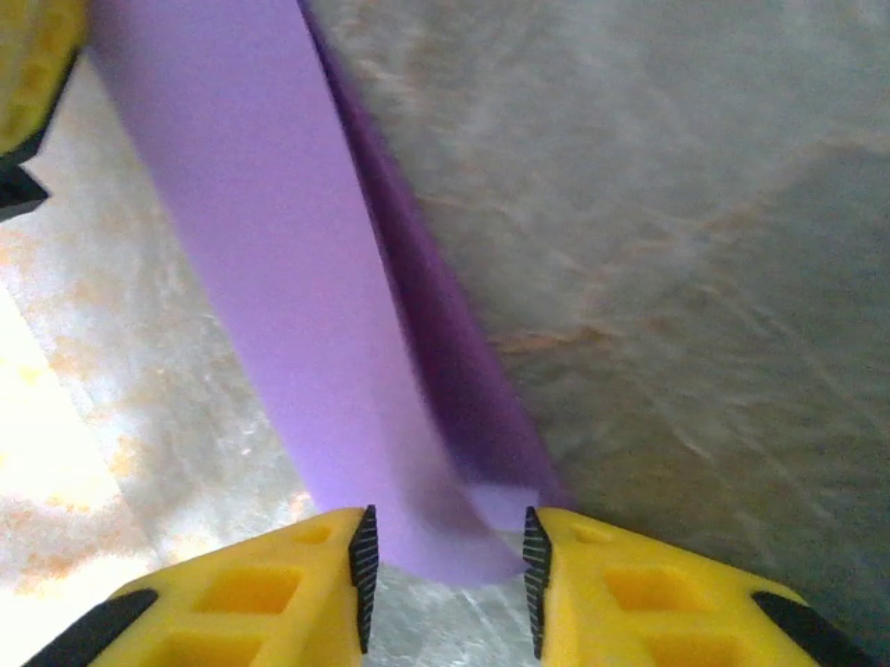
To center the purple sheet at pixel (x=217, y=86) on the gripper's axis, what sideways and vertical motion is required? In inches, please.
Move 1.9 in left and 2.7 in up.
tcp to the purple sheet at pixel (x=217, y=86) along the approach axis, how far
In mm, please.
About 54 mm.
